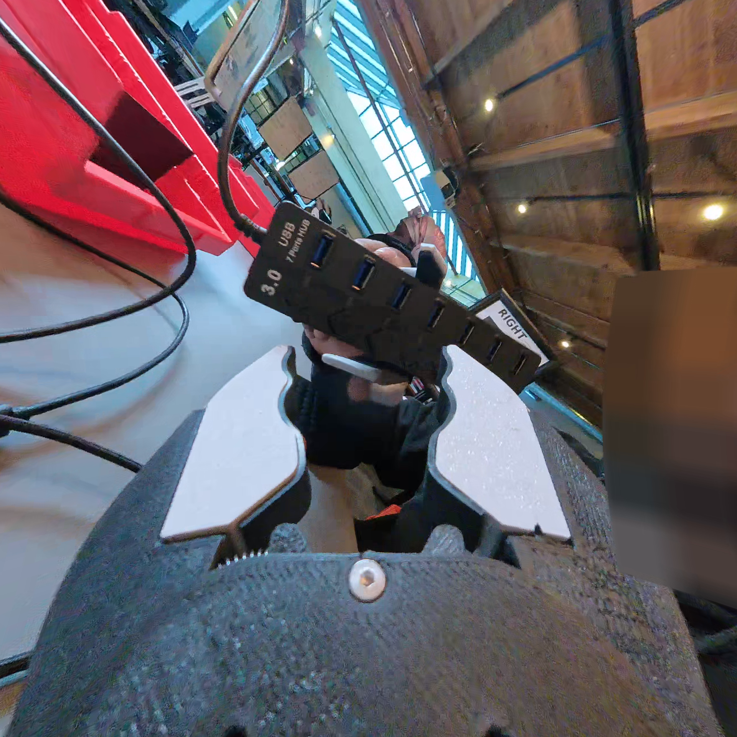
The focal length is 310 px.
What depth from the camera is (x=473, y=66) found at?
361.8 cm

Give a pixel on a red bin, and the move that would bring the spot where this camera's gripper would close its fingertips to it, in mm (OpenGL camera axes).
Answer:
[80,139], offset (-166, 122, -34)

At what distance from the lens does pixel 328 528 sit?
286mm

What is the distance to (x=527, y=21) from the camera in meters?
2.751

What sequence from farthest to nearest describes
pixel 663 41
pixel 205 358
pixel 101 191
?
pixel 663 41, pixel 205 358, pixel 101 191

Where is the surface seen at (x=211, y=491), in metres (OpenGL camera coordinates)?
(-0.034, -0.027, -0.067)

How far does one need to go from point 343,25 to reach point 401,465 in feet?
22.481

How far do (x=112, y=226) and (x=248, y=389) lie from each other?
0.841 feet

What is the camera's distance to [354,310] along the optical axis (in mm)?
153

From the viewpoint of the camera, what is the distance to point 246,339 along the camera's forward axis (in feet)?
1.240

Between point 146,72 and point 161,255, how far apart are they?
0.720 ft

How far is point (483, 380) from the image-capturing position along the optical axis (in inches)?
4.07

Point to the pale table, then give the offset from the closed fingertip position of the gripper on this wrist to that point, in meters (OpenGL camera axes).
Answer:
(80, 418), offset (-0.140, -0.034, -0.007)

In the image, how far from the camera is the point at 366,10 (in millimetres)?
3903

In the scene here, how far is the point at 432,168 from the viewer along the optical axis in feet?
16.028

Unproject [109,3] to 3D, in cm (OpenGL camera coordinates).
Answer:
(-213.2, 301.2, -255.0)

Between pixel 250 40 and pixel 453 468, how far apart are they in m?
1.247

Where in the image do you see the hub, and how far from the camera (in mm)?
(392, 305), 156 mm

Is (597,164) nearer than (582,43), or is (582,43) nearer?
(582,43)

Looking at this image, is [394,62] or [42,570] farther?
[394,62]
